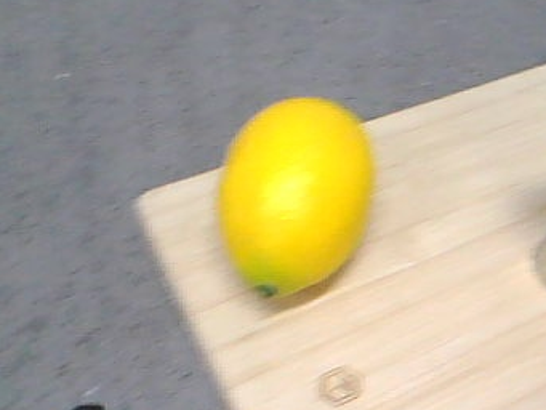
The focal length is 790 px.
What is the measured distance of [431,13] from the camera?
20.86 inches

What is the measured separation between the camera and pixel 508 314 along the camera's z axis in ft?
1.092

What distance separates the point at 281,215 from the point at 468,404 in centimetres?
10.5

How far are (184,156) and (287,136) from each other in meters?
0.129

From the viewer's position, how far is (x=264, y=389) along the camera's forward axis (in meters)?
0.308

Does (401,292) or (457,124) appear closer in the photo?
(401,292)

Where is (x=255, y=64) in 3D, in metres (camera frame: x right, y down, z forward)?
(-0.010, -0.085, 0.487)

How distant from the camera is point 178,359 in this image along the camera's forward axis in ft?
1.116

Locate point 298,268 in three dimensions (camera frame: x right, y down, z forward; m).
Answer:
(0.010, 0.025, 0.306)

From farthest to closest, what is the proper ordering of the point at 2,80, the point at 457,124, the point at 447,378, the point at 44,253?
the point at 2,80 > the point at 457,124 > the point at 44,253 > the point at 447,378

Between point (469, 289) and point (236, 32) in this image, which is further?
point (236, 32)

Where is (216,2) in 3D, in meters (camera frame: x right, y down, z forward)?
(-0.036, -0.133, 0.534)

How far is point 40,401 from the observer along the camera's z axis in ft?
1.075

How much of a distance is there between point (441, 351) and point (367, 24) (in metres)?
0.268

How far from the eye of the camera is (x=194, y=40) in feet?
1.652

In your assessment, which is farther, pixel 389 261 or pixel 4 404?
pixel 389 261

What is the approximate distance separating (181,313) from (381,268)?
0.092 meters

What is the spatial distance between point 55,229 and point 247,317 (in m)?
0.116

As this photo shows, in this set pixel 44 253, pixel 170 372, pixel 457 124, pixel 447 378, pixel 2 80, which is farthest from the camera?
pixel 2 80

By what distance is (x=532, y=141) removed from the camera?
41.3 centimetres

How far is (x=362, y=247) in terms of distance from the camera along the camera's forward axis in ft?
1.180

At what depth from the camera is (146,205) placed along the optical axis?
378 mm

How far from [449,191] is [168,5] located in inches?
9.56
